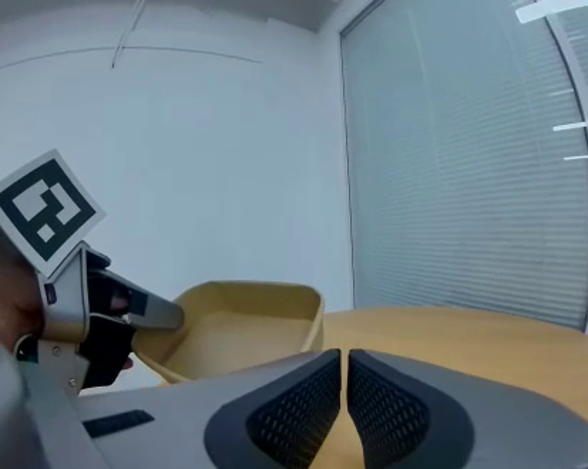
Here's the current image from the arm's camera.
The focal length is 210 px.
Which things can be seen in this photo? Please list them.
Gripper fingers, a second gripper device with a marker, a tan container, a table, a white wall, a window with blinds
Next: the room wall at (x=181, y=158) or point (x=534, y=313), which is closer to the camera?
Point (x=534, y=313)
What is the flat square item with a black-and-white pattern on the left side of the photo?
A fiducial marker tag
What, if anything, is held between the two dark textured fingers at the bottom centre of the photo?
Nothing
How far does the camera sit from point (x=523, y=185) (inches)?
15.0 inches
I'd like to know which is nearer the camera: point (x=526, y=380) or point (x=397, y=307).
Point (x=526, y=380)
